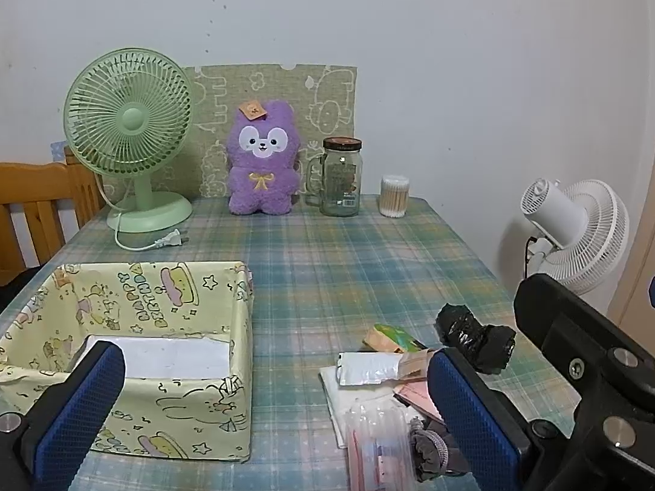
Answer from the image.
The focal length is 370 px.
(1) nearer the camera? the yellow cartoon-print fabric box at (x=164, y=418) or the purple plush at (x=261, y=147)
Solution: The yellow cartoon-print fabric box.
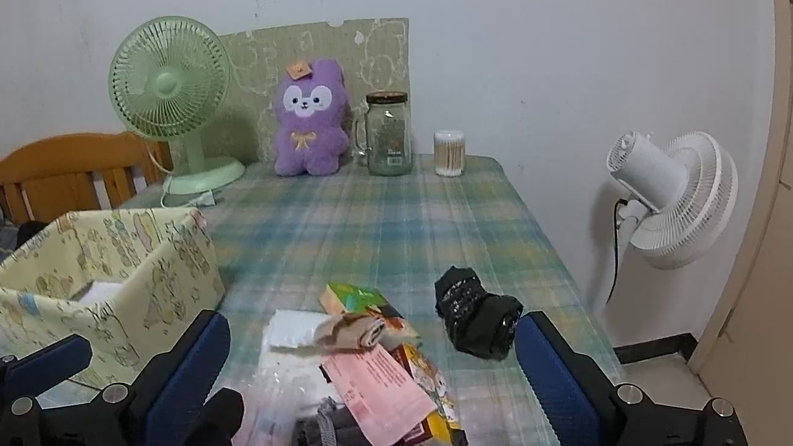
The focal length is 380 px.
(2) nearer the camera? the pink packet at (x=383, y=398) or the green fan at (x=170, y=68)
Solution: The pink packet.
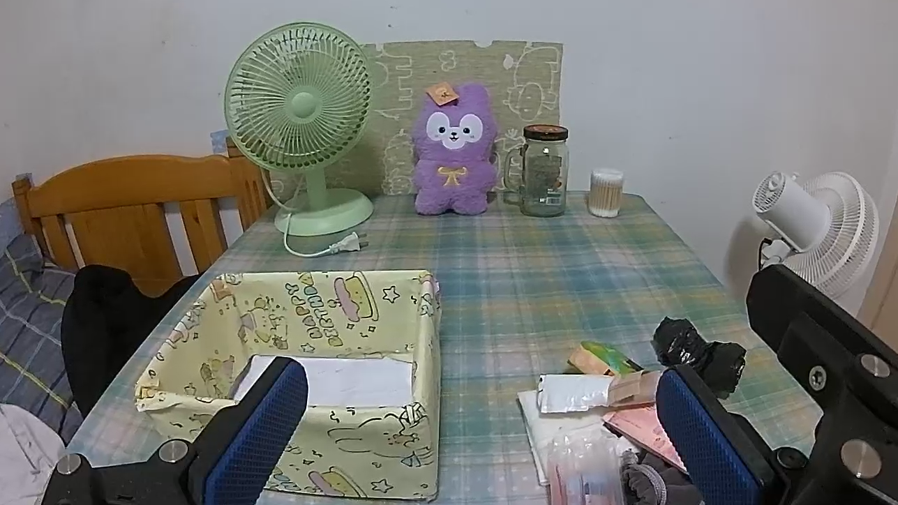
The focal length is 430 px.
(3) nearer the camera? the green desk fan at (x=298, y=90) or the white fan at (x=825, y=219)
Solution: The green desk fan.
